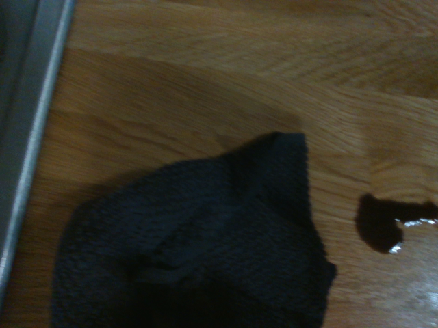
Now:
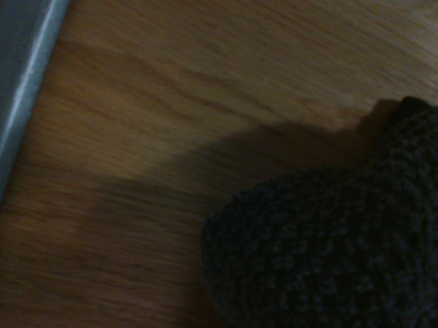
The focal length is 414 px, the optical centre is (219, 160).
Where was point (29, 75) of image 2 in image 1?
[35, 130]
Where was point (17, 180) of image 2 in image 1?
[33, 188]
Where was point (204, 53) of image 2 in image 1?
[135, 110]
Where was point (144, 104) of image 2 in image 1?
[101, 141]
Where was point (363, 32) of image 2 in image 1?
[227, 89]
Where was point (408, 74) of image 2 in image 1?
[254, 112]
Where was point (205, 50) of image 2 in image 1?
[135, 108]
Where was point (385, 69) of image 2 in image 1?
[241, 110]
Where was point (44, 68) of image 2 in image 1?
[44, 126]
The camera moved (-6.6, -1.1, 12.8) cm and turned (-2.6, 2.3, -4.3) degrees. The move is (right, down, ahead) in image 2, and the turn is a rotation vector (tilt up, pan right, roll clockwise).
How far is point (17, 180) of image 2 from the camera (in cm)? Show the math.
In image 1: (33, 188)
Lens distortion: small
Without the rotation = (33, 188) rotated by (2.6, -2.3, 4.3) degrees = (12, 155)
Disparity in y = 155 - 180 = -25 px
Pixels from centre = 155 - 160 = -5 px
Depth = (focal length * move down - pixels from centre * move ahead) / disparity = (414 * (-1.1) - (-5) * 12.8) / (-25) = (-455.4 - (-64)) / (-25) = -391.4 / (-25) = 15.7 cm
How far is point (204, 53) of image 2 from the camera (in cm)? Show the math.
In image 1: (135, 110)
Lens distortion: small
Without the rotation = (135, 110) rotated by (2.6, -2.3, 4.3) degrees = (122, 83)
Disparity in x = 122 - 204 = -82 px
Pixels from centre = 122 - 219 = -97 px
Depth = (focal length * move right - pixels from centre * move ahead) / disparity = (414 * (-6.6) - (-97) * 12.8) / (-82) = (-2732.4 - (-1241.6)) / (-82) = -1490.8 / (-82) = 18.2 cm
